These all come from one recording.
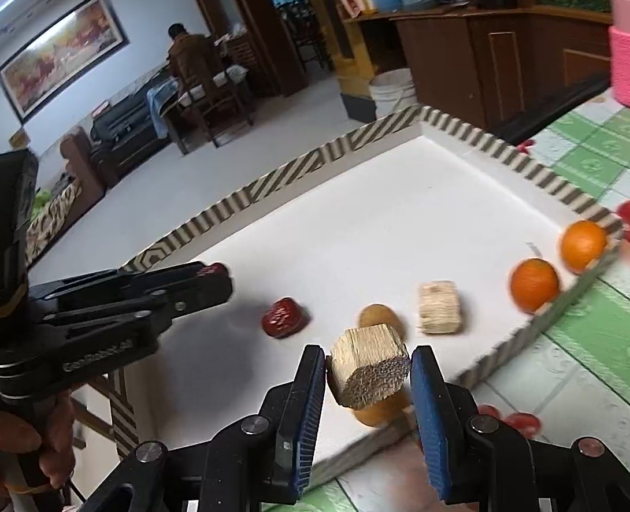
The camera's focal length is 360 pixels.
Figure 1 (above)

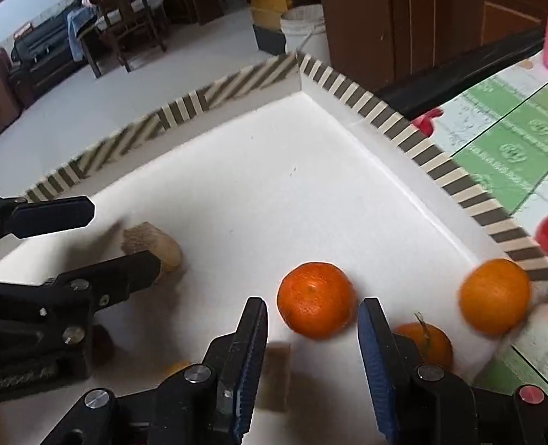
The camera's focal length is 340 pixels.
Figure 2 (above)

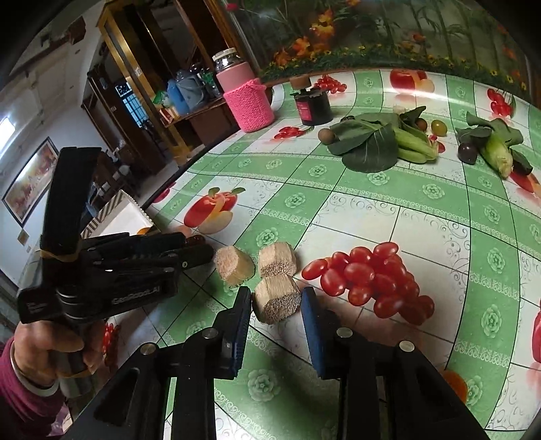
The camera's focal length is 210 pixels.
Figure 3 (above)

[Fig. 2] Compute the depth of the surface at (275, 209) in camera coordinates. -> 8 inches.
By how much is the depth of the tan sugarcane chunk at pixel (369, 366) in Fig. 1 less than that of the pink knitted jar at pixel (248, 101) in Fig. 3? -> 9 inches.
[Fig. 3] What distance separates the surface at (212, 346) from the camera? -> 3 inches.
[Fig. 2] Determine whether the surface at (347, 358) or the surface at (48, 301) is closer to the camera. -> The surface at (48, 301).
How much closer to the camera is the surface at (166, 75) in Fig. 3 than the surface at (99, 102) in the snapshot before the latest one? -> 41 inches.
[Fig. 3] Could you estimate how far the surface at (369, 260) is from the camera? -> 5 inches.
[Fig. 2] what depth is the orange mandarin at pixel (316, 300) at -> 5 inches.
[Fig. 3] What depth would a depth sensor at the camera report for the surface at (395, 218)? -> 6 inches.
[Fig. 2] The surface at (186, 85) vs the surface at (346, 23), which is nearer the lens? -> The surface at (346, 23).
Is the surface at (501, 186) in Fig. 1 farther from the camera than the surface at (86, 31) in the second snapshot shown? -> No.
